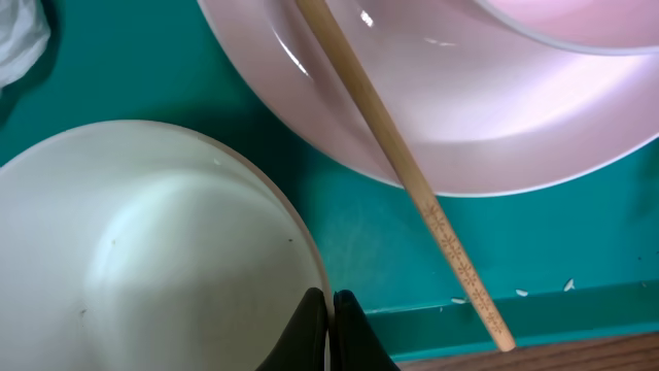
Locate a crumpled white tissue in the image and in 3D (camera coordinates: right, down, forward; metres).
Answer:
(19, 42), at (-0.095, -0.044, 0.101)

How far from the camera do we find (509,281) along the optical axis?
0.15 m

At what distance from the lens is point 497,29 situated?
0.11 m

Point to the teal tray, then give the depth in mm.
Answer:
[154, 63], 117 mm

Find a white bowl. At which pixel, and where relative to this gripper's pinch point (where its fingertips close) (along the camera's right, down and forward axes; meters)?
[154, 257], offset (-0.066, -0.007, 0.030)

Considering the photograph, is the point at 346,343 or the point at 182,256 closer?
the point at 346,343

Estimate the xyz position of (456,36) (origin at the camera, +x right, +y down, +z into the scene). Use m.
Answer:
(0.043, -0.051, 0.113)

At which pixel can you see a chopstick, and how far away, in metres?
[412,186], 0.105 metres

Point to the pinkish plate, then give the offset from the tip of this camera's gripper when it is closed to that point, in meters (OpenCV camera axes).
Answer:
(463, 113), offset (0.049, -0.060, 0.026)

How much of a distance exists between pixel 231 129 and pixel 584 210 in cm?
15.1

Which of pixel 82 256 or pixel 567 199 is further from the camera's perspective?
pixel 567 199

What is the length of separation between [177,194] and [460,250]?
0.329 feet

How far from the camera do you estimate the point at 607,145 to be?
0.371ft

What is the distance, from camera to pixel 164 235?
0.406 ft

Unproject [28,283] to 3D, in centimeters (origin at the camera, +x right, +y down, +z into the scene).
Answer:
(-9.7, 3.1, 10.6)

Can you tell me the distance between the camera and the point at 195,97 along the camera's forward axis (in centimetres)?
12.1

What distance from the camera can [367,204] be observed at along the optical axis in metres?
0.14

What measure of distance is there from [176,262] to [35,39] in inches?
3.35

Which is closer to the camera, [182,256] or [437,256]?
[182,256]

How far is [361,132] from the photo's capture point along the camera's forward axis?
0.372ft

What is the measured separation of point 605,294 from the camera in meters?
0.15

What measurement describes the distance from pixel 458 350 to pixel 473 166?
86mm
